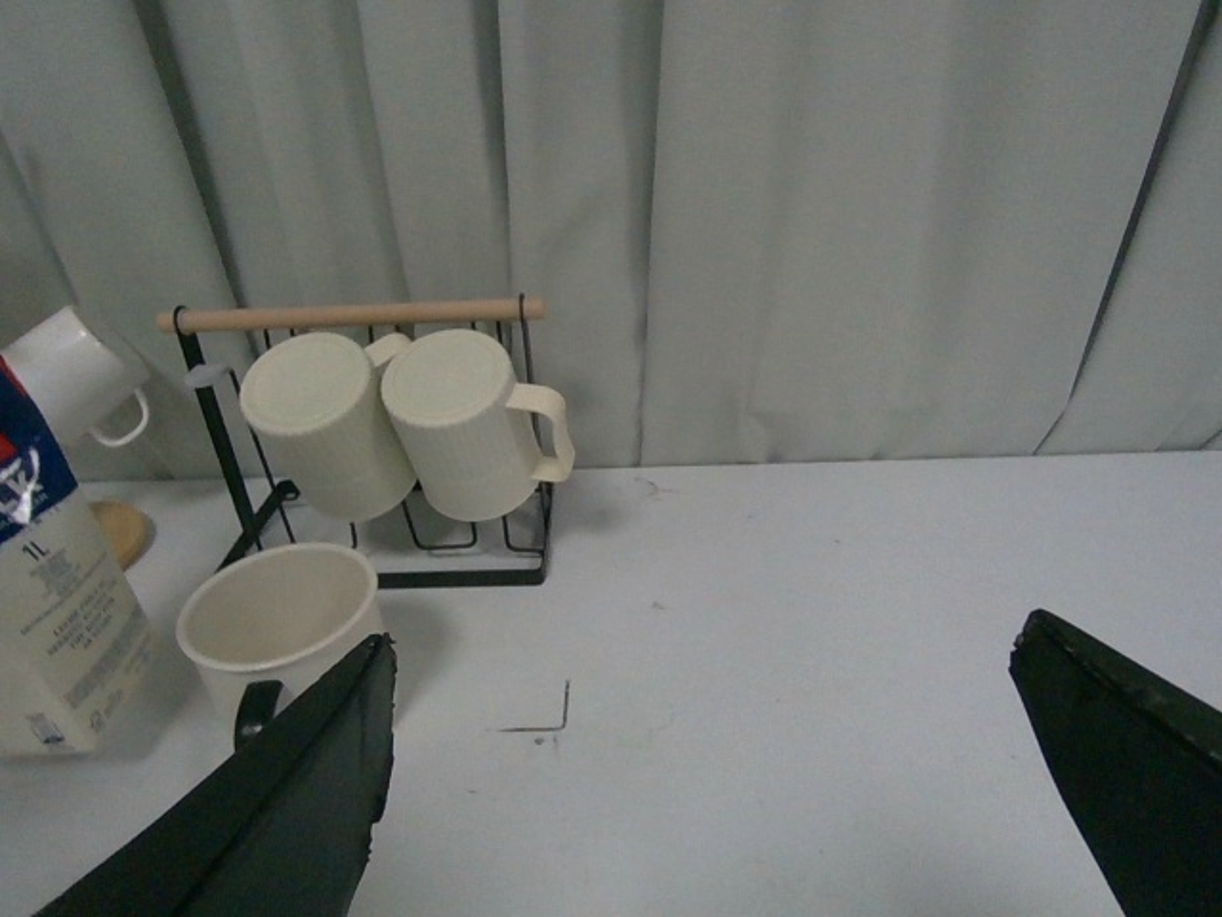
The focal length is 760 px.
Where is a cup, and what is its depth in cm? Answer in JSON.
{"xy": [461, 409], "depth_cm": 41.6}
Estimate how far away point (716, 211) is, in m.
0.501
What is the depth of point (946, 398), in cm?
60.2
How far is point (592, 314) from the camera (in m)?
0.547
